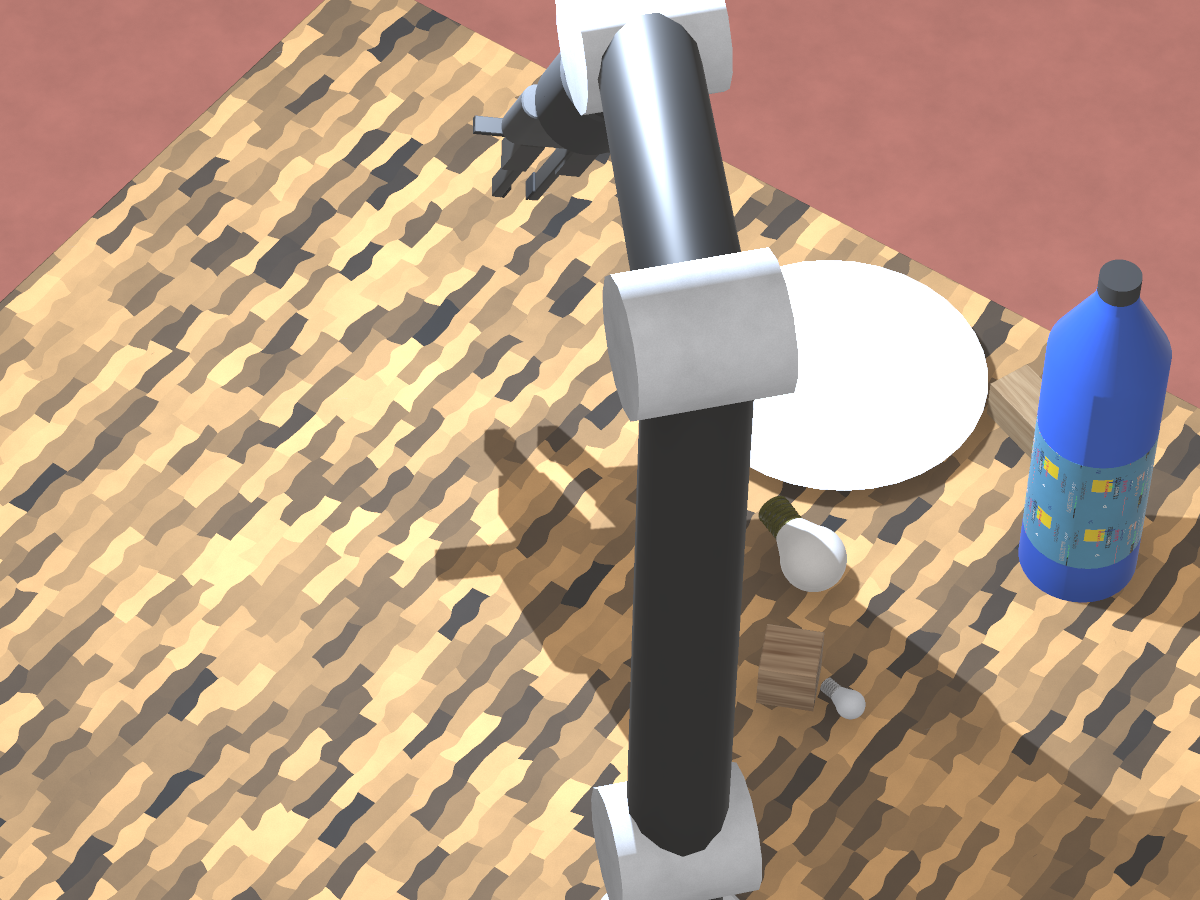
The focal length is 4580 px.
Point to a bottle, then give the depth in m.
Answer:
(1095, 441), 3.239 m

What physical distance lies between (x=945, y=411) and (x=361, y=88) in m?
0.572

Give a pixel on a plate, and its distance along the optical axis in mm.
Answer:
(869, 381), 3509 mm

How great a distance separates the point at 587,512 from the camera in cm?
342.7

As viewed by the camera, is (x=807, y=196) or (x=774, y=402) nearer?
(x=774, y=402)

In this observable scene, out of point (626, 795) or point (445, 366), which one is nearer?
point (626, 795)

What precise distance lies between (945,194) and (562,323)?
1.451 meters

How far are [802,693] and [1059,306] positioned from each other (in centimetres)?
160.3

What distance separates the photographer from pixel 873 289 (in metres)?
3.556

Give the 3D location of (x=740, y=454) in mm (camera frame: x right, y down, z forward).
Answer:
(83, 3, 2722)

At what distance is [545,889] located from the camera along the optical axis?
10.525 ft

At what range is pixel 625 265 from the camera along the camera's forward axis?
3587mm

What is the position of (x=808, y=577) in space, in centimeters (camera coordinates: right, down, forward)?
(15.2, 9.3, 335.0)

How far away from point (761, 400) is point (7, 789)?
656 millimetres

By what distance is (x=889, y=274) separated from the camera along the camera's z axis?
11.677 ft

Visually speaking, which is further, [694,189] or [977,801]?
[977,801]

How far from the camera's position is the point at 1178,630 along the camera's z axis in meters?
3.364

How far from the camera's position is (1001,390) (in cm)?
346.3

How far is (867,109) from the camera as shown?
5009mm
